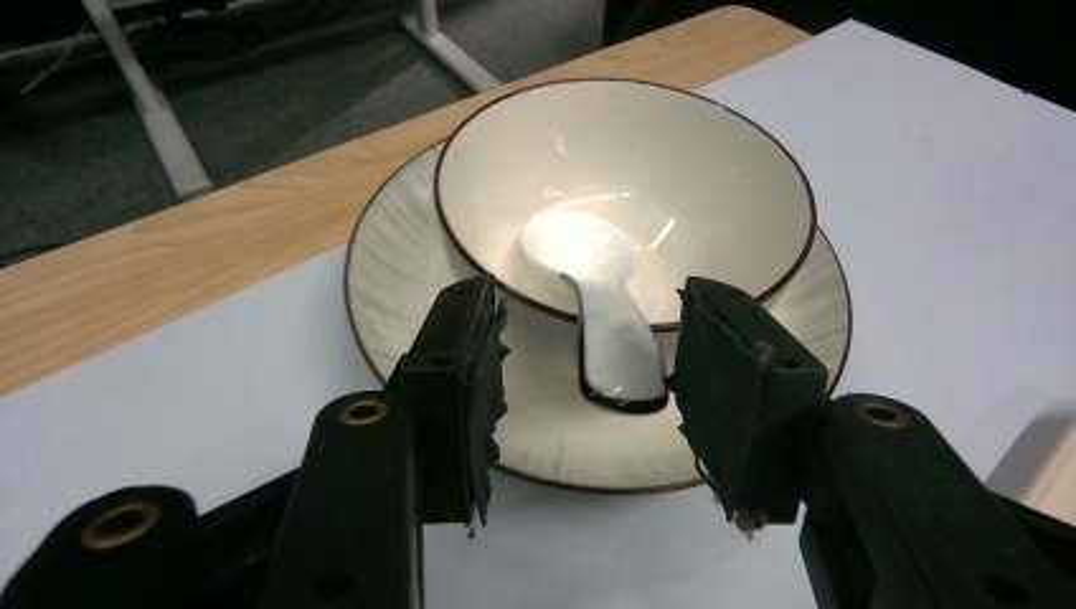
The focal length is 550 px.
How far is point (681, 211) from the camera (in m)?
0.209
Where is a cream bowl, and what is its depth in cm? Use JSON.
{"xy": [625, 150], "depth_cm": 21.0}
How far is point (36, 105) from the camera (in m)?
1.384
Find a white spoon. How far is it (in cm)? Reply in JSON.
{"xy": [577, 247], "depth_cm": 20.7}
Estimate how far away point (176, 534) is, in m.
0.056
